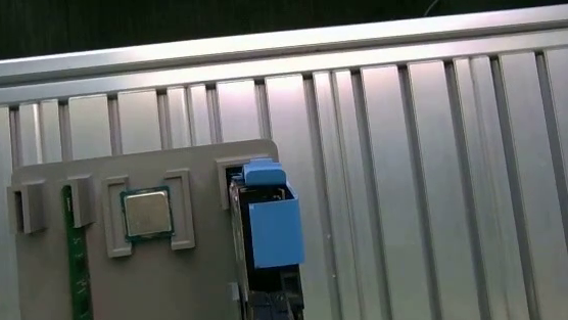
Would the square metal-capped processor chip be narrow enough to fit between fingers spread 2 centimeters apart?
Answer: no
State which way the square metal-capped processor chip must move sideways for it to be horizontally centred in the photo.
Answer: right
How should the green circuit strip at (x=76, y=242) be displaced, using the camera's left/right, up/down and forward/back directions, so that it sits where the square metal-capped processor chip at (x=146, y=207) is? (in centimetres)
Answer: right: 5.0 centimeters / up: 2.5 centimeters / forward: 0.6 centimeters
